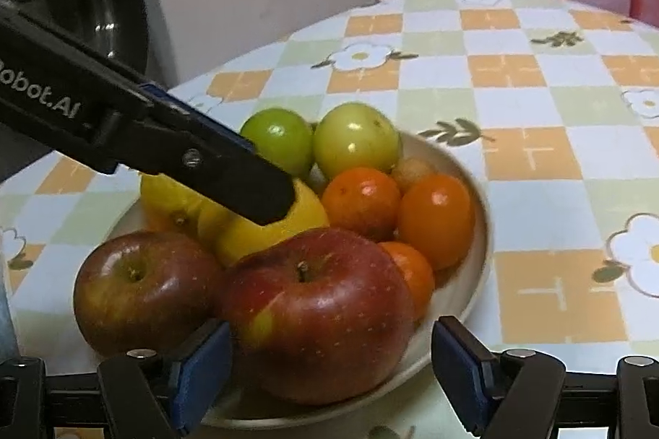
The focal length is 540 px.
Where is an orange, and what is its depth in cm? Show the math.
Pixel: (362, 200)
Edge pixels: (326, 188), (397, 213)
Apparent size = sqrt((397 - 326)^2 + (213 - 188)^2) = 75 px
Physical size ≈ 3.5 cm
Depth = focal length * physical size / apparent size = 540 * 3.5 / 75 = 25.2 cm
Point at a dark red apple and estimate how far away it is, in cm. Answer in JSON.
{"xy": [145, 288], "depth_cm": 18.6}
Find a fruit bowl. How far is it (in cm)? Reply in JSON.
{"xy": [241, 409], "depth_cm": 19.5}
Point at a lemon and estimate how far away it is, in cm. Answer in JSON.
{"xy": [230, 236], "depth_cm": 21.5}
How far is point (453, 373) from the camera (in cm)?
11.6
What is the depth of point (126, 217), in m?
0.282
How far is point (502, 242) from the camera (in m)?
0.256
